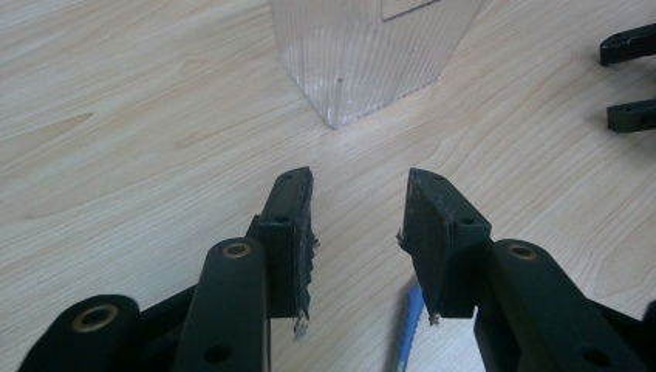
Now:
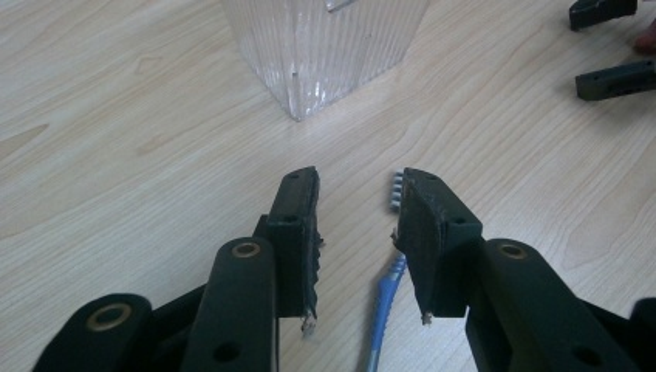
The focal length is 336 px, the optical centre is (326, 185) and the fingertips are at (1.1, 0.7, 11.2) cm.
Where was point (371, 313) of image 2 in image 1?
[398, 324]
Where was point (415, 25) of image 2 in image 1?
[453, 47]
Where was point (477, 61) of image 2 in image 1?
[509, 86]
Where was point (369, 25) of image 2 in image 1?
[414, 40]
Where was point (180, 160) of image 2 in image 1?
[216, 157]
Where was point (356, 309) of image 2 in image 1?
[383, 319]
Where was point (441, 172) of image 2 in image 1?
[472, 190]
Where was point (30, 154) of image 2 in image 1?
[73, 139]
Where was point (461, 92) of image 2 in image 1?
[493, 114]
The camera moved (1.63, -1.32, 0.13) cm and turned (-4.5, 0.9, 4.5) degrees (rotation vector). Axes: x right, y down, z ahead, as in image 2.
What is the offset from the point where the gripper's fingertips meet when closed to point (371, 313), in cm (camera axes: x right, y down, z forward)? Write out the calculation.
Match in image 1: (398, 324)
Lens distortion: small
Without the rotation = (398, 324) rotated by (4.5, -0.9, -4.5) degrees = (400, 288)
Disparity in x = 400 − 371 = 29 px
Pixels from centre = 400 − 326 = 74 px
Depth = (focal length × move right − pixels from centre × move ahead) ÷ disparity = (336 × 1.63 − 74 × 0.13) ÷ 29 = (547.68 − 9.62) ÷ 29 = 538.06 ÷ 29 = 18.6 cm
Right of the camera = (x − centre x) × depth ÷ focal length = (371 − 326) × 18.6 ÷ 336 = 2.5 cm
Down from the camera = (y − centre y) × depth ÷ focal length = (313 − 185) × 18.6 ÷ 336 = 7.1 cm
Offset = (right, down, depth) − fingertips = (2.5, 7.1, 18.6) − (1.1, 0.7, 11.2) = (1.4, 6.4, 7.4) cm
Between the fingers? no
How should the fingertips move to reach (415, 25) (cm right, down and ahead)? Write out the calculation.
Match in image 1: (453, 47)
Lens distortion: small
Without the rotation = (453, 47) rotated by (4.5, -0.9, -4.5) degrees = (439, 6)
Disparity in x = 439 − 415 = 24 px
Pixels from centre = 439 − 326 = 113 px
Depth = (focal length × move right − pixels from centre × move ahead) ÷ disparity = (336 × 1.63 − 113 × 0.13) ÷ 24 = (547.68 − 14.69) ÷ 24 = 532.99 ÷ 24 = 22.2 cm
Right of the camera = (x − centre x) × depth ÷ focal length = (415 − 326) × 22.2 ÷ 336 = 5.9 cm
Down from the camera = (y − centre y) × depth ÷ focal length = (25 − 185) × 22.2 ÷ 336 = -10.6 cm
Offset = (right, down, depth) − fingertips = (5.9, -10.6, 22.2) − (1.1, 0.7, 11.2) = (4.8, -11.3, 11.0) cm
Between the fingers? no
